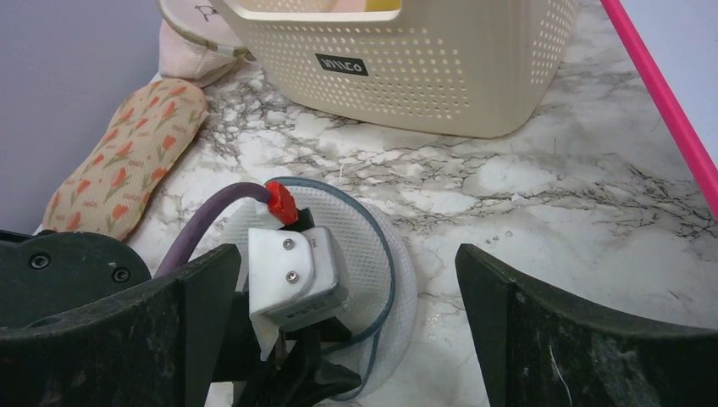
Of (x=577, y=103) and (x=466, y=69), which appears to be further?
(x=577, y=103)

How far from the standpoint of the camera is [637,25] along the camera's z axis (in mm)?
176

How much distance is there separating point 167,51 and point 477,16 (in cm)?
54.0

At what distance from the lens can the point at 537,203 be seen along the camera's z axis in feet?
1.080

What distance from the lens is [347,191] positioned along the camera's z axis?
0.414m

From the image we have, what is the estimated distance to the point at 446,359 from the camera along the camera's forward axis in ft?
0.973

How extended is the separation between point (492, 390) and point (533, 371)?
3.2 centimetres

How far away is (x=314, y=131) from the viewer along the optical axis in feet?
1.582

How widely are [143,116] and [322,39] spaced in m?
0.384

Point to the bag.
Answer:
(381, 246)

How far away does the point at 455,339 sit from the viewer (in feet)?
0.988

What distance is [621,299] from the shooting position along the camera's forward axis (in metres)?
0.271

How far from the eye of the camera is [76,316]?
77mm

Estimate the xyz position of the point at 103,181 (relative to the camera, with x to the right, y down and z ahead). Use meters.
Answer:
(-0.364, -0.035, 0.512)

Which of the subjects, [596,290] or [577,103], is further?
[577,103]

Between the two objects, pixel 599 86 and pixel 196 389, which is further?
pixel 599 86

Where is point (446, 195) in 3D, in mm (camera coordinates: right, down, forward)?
(85, -11, 367)

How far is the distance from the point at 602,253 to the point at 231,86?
0.571m
